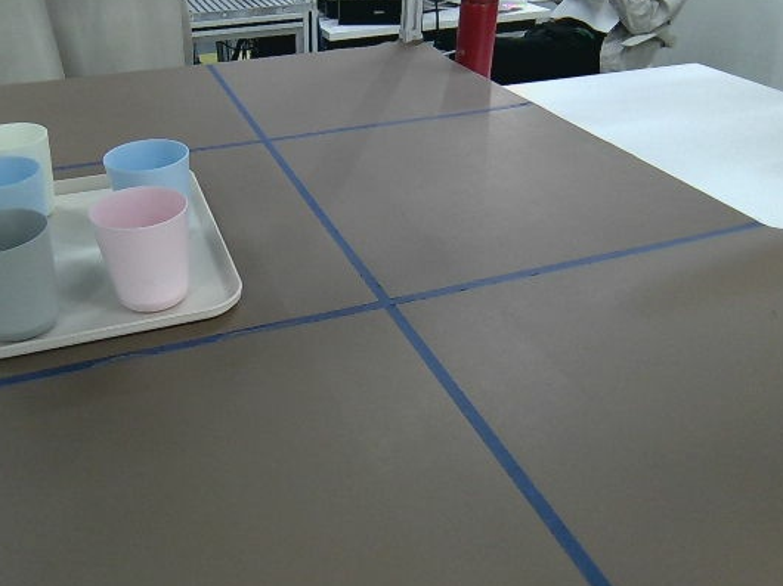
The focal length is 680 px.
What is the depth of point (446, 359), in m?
0.504
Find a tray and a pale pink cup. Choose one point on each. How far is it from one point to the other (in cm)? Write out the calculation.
Tray: at (93, 316), depth ≈ 55.4 cm
Pale pink cup: at (144, 213), depth ≈ 55.9 cm
Gap across the image ≈ 9.3 cm
Depth gap = 55.9 - 55.4 = 0.5 cm
Straight-line distance = √(gap across the image² + depth gap²) = √(9.3² + 0.5²) = 9.3 cm
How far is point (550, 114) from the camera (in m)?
0.946
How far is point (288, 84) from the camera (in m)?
1.081
